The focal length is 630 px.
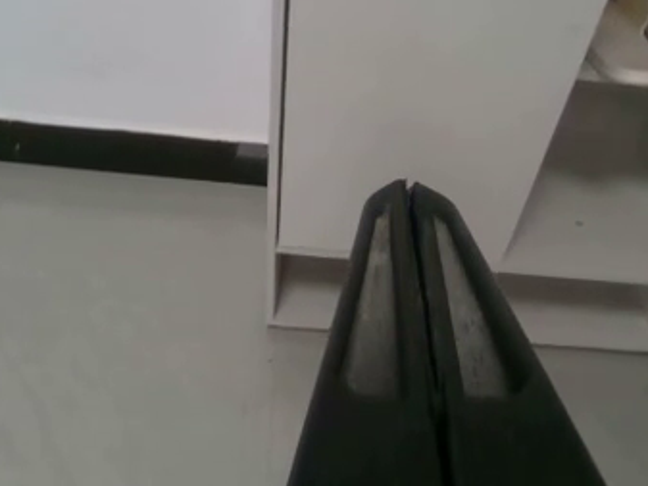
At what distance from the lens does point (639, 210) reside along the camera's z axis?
880 mm

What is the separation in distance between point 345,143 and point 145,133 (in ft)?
1.574

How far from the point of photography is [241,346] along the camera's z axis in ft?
2.835

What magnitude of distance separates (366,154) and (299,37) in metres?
0.147

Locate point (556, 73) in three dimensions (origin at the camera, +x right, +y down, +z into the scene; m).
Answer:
(0.220, -0.161, 0.582)

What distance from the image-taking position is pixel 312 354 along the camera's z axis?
0.863 m

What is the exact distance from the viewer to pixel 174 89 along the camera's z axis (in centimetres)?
95.6

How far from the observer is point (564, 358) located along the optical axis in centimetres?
89.0

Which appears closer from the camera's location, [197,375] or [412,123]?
[412,123]

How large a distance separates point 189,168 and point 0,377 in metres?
0.418

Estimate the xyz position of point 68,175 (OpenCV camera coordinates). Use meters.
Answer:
(-0.414, -0.110, 1.039)

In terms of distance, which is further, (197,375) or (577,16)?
(197,375)

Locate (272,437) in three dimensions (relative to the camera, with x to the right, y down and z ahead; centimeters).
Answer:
(-6.4, 23.8, 78.3)

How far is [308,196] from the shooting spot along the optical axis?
692 millimetres

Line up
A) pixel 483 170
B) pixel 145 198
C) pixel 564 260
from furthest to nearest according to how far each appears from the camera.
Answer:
pixel 145 198, pixel 564 260, pixel 483 170

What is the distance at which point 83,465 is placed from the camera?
2.439 ft

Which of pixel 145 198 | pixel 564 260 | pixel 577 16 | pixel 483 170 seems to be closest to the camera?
pixel 577 16

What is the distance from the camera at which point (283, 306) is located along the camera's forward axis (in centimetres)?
86.5

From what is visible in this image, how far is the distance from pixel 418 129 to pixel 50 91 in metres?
0.623

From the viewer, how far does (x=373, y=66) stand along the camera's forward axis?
1.893 feet

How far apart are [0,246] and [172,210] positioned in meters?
0.247

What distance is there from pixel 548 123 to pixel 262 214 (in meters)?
0.514

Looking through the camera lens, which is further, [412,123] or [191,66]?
[191,66]
